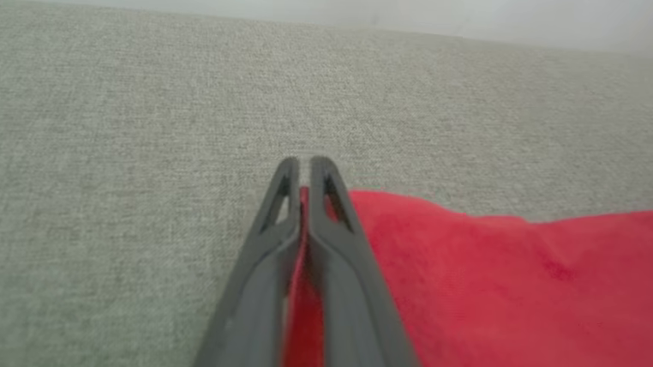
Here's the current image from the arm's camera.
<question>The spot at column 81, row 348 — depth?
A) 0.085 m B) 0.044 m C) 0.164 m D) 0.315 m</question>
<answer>A</answer>
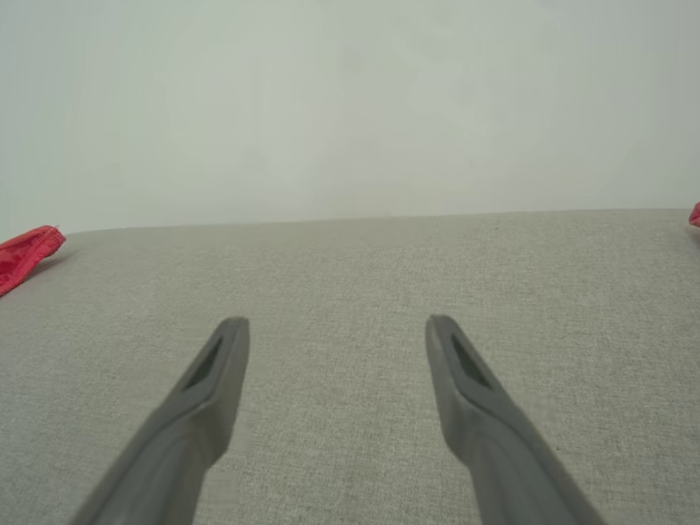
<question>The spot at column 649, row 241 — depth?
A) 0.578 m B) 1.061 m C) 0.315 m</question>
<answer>C</answer>
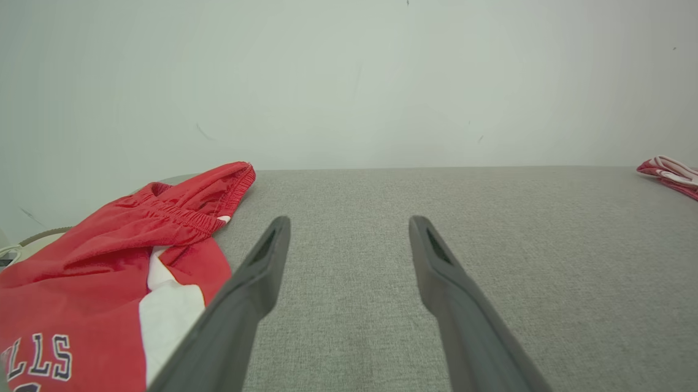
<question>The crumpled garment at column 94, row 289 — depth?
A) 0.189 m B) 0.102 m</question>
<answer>A</answer>
